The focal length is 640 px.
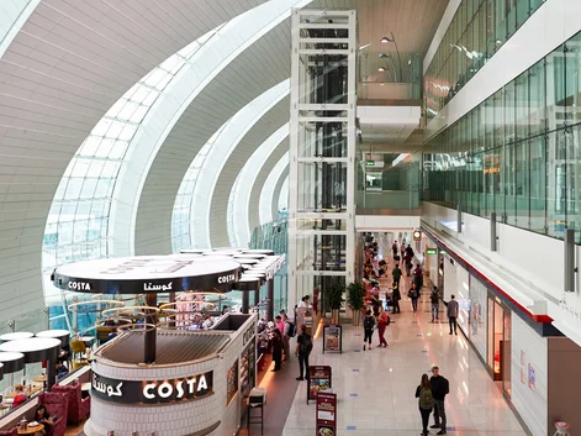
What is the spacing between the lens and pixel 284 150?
199 ft

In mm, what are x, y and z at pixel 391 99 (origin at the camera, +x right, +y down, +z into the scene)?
(4865, -5694, 30570)

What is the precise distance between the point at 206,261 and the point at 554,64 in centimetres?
843

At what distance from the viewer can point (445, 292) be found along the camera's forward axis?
93.3 ft

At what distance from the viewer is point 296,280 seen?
81.2ft

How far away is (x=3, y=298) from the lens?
2154cm

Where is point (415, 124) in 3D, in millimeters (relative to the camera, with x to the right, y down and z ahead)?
(6231, -4689, 31734)

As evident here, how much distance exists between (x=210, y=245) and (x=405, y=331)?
2536 cm

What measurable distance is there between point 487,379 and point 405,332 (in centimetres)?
655

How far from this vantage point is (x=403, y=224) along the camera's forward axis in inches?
1103

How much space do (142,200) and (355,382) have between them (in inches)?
717

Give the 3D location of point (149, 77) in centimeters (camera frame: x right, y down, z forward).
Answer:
(-599, -600, 2761)

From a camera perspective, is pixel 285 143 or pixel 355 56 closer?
pixel 355 56

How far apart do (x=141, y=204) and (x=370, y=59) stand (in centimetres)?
1335

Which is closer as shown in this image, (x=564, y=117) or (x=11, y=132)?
(x=564, y=117)

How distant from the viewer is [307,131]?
81.7ft

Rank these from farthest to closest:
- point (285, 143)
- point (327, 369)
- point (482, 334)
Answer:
1. point (285, 143)
2. point (482, 334)
3. point (327, 369)

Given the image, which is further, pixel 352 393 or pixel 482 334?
pixel 482 334

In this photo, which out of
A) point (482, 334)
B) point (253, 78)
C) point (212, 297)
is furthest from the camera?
point (253, 78)

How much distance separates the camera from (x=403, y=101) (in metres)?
30.4

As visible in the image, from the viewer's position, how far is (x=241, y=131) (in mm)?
41493

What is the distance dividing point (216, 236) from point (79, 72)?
3006 cm

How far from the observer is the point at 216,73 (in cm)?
2788
